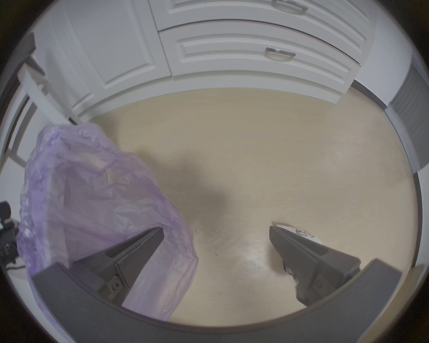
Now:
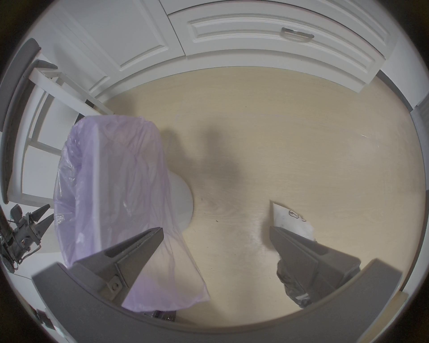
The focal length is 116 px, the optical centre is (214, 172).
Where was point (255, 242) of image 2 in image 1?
[263, 270]
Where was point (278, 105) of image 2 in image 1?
[266, 124]
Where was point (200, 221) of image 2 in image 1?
[196, 256]
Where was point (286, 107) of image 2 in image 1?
[274, 125]
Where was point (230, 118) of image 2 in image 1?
[220, 138]
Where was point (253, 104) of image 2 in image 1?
[242, 123]
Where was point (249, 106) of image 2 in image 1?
[237, 126]
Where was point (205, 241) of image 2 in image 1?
[204, 278]
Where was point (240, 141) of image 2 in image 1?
[232, 162]
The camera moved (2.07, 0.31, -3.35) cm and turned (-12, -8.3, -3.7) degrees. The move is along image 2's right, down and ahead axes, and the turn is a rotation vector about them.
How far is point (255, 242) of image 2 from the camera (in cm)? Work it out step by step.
In image 1: (263, 270)
Lens distortion: too large to triangulate
Depth by eye: about 24.1 cm
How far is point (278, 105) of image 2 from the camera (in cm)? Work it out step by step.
In image 1: (266, 124)
Lens distortion: too large to triangulate
Depth by eye: about 29.7 cm
